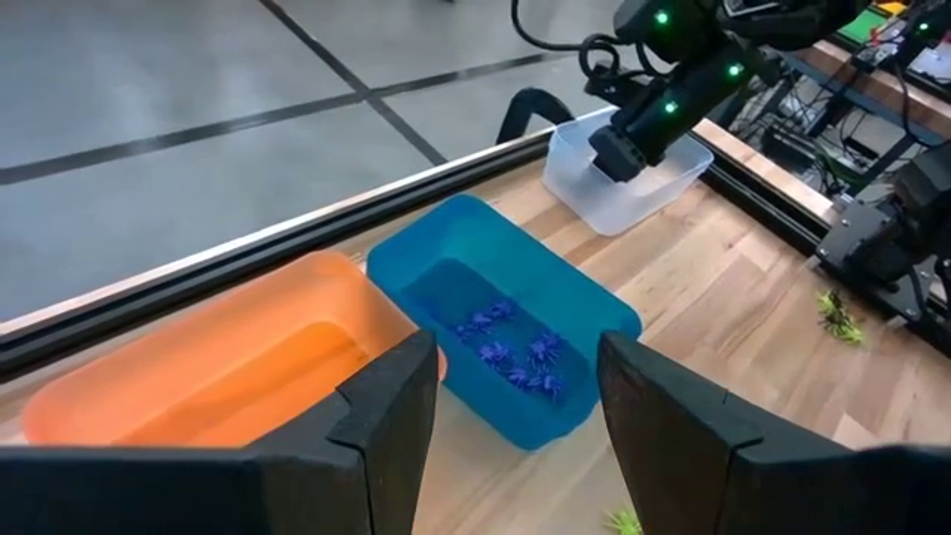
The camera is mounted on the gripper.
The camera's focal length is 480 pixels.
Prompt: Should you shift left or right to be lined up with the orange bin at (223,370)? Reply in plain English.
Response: Relative to the gripper, the orange bin at (223,370) is on the left.

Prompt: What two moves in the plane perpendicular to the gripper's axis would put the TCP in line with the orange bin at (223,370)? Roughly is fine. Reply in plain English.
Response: To line the gripper up with the orange bin at (223,370) in its own frame, it should move 18 cm to the left and 12 cm down.

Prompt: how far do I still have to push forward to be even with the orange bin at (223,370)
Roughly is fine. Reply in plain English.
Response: The approach-axis offset between the TCP and the orange bin at (223,370) is 18 cm.

